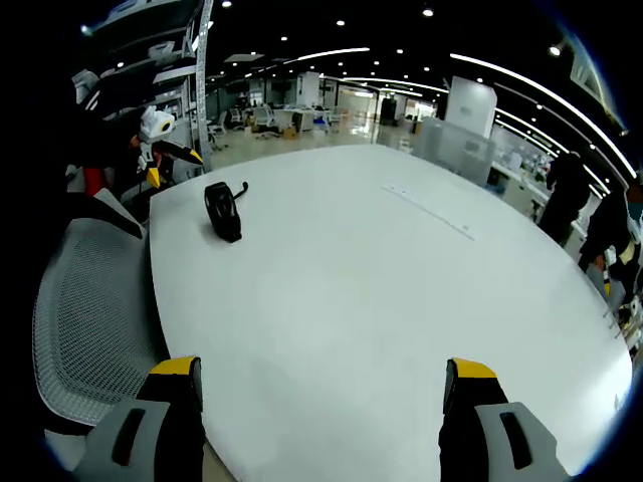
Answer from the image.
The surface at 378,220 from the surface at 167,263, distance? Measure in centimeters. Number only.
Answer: 40.4
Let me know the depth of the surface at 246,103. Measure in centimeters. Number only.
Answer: 447.2
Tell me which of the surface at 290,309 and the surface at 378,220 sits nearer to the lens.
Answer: surface at 290,309
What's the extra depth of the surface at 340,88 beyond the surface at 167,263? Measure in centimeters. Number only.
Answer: 454.3
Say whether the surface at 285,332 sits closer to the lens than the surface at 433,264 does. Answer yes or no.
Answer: Yes
